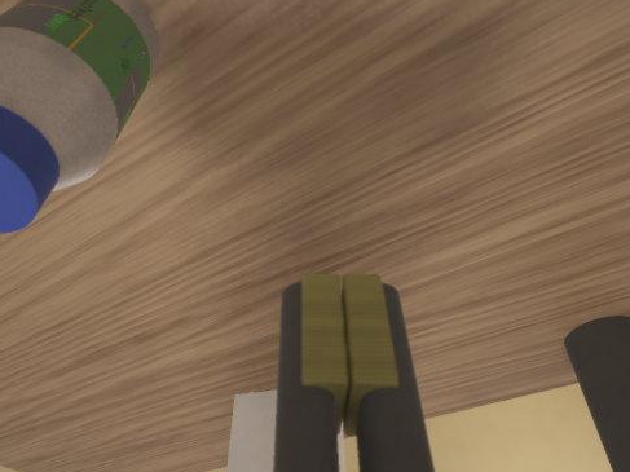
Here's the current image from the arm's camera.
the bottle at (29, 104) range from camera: 3.9 inches
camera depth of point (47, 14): 4.5 inches
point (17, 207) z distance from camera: 3.9 inches
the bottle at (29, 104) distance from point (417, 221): 7.1 inches
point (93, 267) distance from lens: 9.8 inches
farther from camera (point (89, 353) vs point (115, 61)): point (89, 353)
